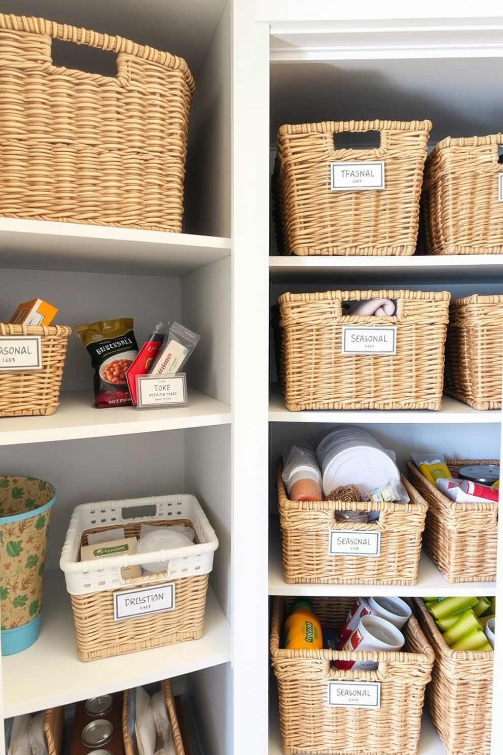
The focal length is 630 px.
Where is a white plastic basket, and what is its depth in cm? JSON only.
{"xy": [114, 564], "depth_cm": 102.6}
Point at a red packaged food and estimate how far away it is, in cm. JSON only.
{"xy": [110, 358], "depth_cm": 113.5}
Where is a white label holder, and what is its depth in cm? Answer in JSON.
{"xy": [144, 601], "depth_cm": 106.1}
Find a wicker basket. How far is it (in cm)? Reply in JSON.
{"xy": [367, 371], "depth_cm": 111.6}
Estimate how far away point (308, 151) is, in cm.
107.1
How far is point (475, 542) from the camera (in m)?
1.145
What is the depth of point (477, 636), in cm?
116.1
